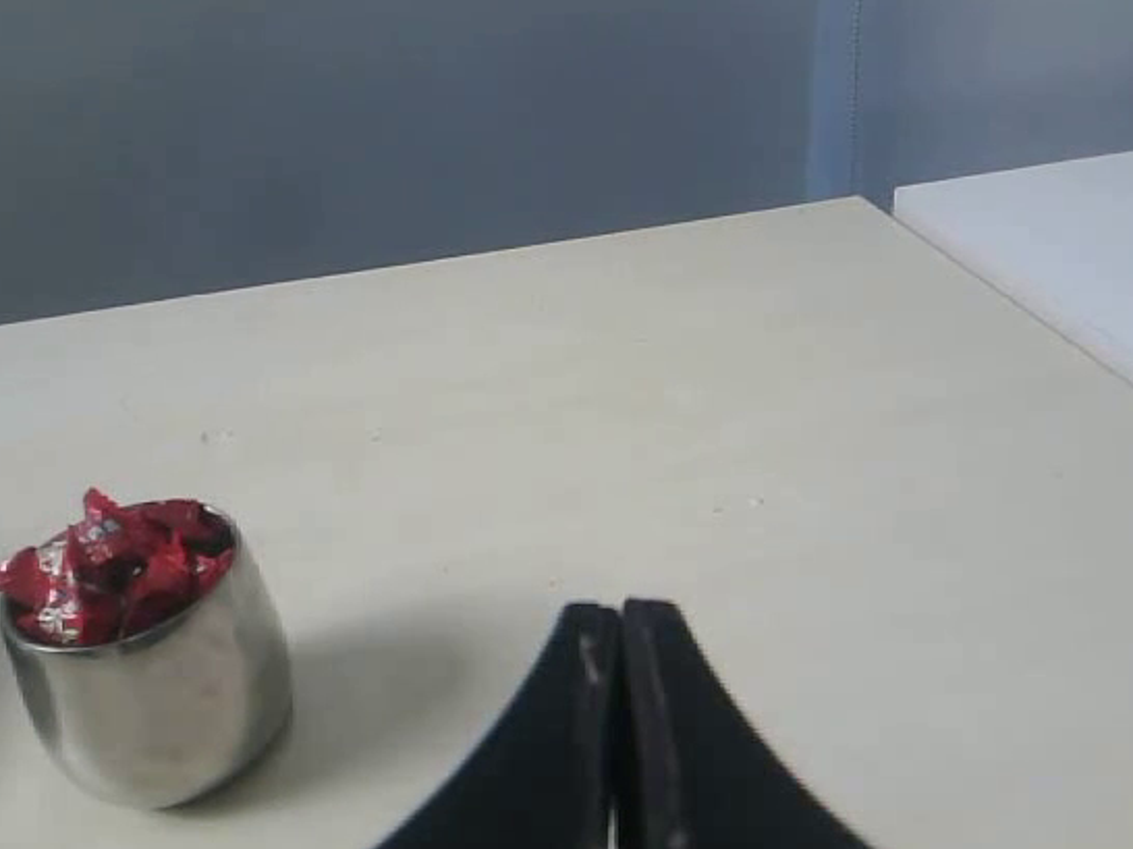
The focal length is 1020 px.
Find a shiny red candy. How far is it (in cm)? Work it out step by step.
Pixel: (113, 578)
Endpoints: (83, 522), (156, 623)
Size in the image = sqrt((156 - 83)^2 + (623 - 522)^2) = 125 px
True size ≈ 3.8 cm
Distance = focal length * true size / size in the image = 1020 * 3.8 / 125 = 31.0 cm
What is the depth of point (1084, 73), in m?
0.871
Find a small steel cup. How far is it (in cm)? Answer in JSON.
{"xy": [154, 715], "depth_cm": 30.3}
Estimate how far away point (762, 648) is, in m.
0.372
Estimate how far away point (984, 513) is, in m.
0.430
